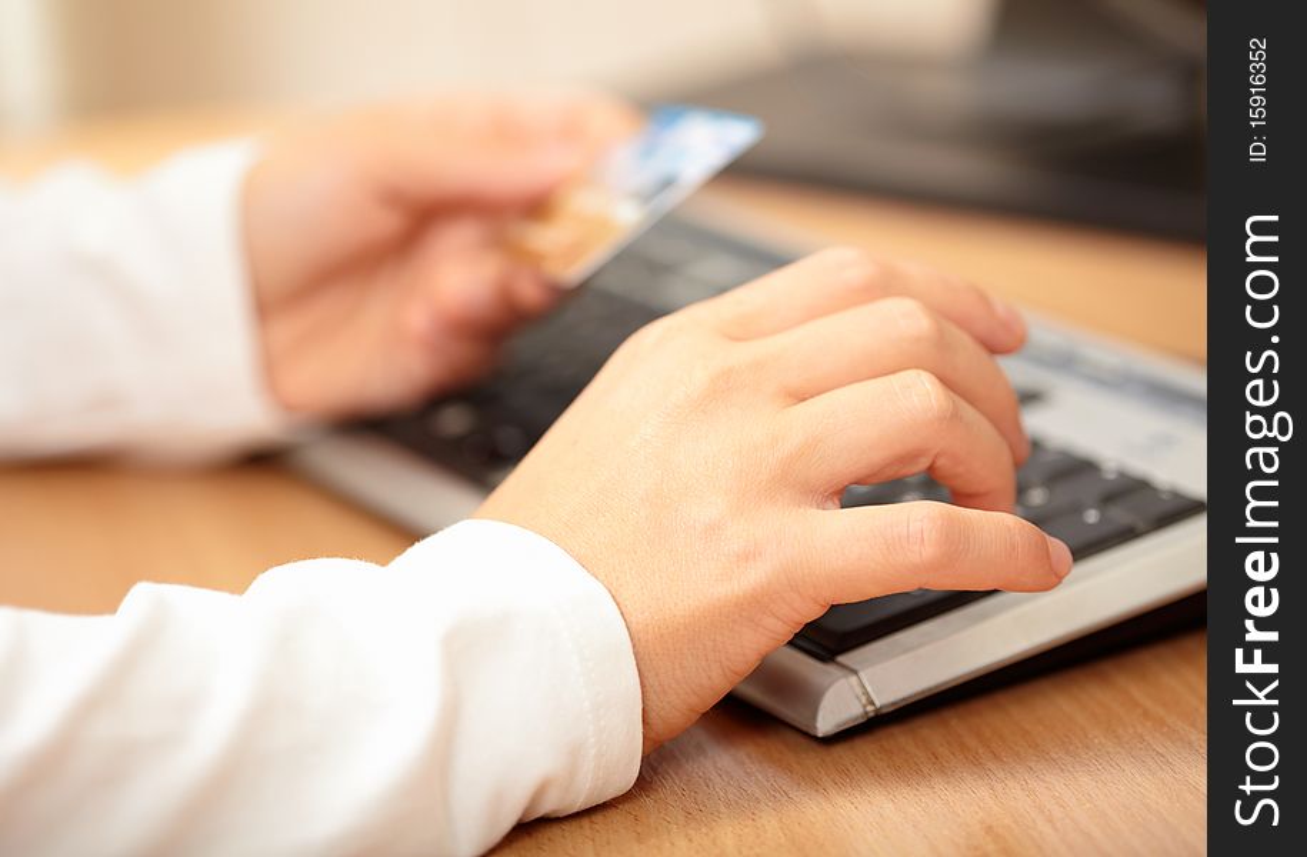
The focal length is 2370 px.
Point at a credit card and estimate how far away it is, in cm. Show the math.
Location: (629, 192)
Edges: (523, 260), (740, 114)
Size in pixels = √((740 - 523)² + (260 - 114)²) = 262 px
True size ≈ 8.2 cm
Distance = focal length × true size / size in pixels = 2370 × 8.2 / 262 = 74.2 cm
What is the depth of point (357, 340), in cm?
80.1
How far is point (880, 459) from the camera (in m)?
0.562
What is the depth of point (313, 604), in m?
0.537
